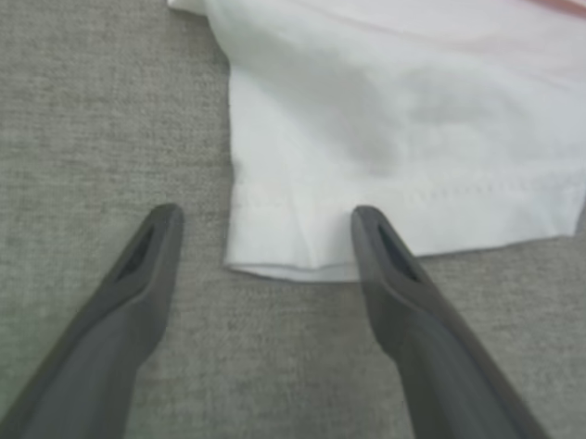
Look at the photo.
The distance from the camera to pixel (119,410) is 7.1 cm.
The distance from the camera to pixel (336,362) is 10.0 cm.
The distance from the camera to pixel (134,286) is 7.9 cm.
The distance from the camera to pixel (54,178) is 9.5 cm.
